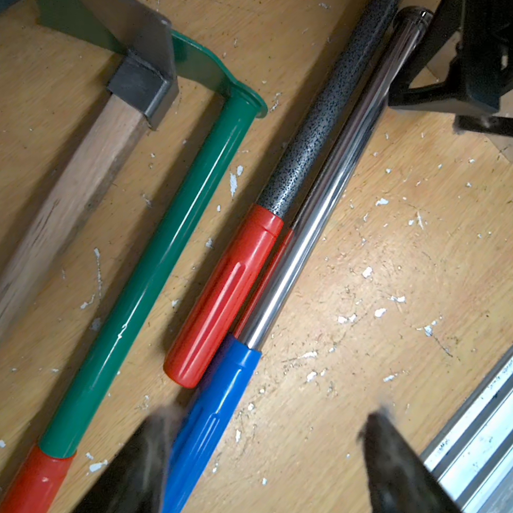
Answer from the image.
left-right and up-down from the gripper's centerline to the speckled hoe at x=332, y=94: 0.052 meters to the right, 0.055 meters up
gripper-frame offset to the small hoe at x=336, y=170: 0.055 meters to the right, 0.012 meters up, 0.164 meters forward
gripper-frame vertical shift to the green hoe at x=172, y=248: 0.022 meters down
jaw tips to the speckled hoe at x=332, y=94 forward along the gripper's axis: 0.181 meters
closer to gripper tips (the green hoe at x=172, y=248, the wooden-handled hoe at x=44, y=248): the green hoe
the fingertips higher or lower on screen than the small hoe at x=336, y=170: lower
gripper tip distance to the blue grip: 0.139 meters
